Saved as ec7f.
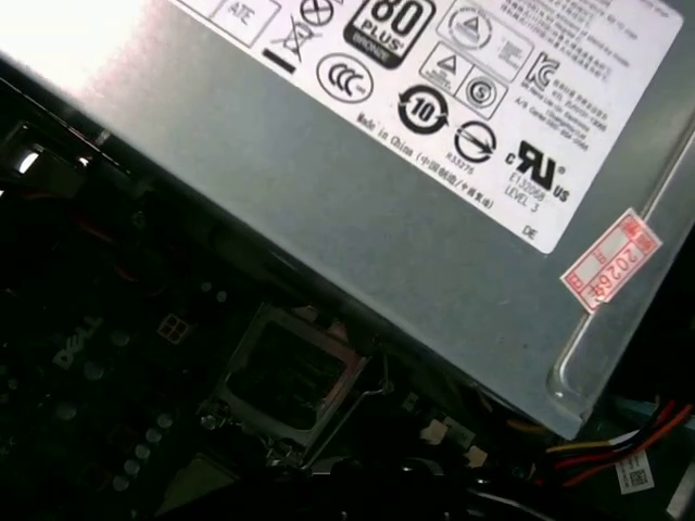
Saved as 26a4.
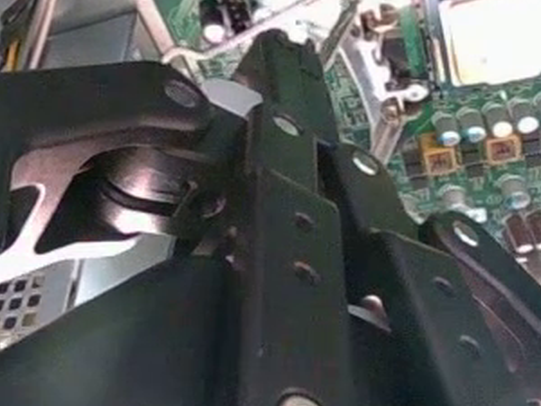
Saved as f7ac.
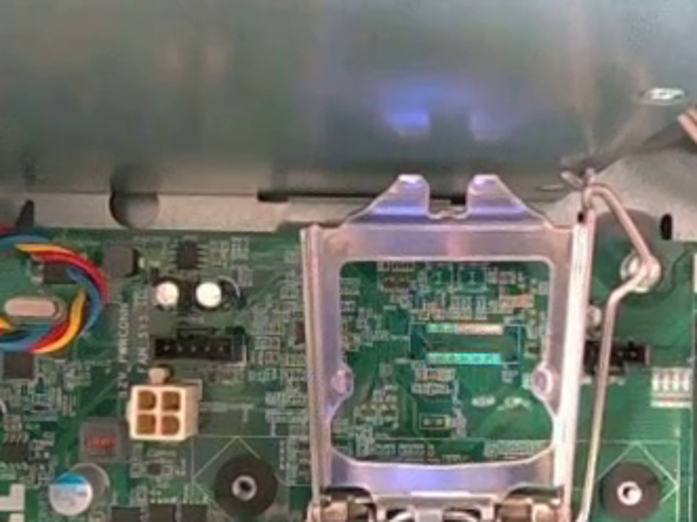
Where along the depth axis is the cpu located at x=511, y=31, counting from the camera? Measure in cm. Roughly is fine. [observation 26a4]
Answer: The cpu located at x=511, y=31 sits about 18cm away.
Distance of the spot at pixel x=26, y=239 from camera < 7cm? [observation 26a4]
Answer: no
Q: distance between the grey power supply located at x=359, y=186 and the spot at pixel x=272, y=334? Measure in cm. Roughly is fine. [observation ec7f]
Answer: Approximately 15cm.
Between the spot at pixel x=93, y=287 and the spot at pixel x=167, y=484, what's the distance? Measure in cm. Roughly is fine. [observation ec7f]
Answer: That's roughly 9cm.
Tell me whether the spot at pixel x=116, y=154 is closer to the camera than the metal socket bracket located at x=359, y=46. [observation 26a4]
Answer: yes
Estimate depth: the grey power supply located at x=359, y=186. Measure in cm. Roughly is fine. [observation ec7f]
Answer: 6cm from the camera.
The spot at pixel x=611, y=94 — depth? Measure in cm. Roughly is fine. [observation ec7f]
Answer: Maybe 6cm.
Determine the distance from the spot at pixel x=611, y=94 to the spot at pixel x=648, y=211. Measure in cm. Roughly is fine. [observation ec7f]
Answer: 2cm or so.
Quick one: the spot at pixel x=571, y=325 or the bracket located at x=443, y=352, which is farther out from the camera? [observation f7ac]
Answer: The bracket located at x=443, y=352 is more distant.
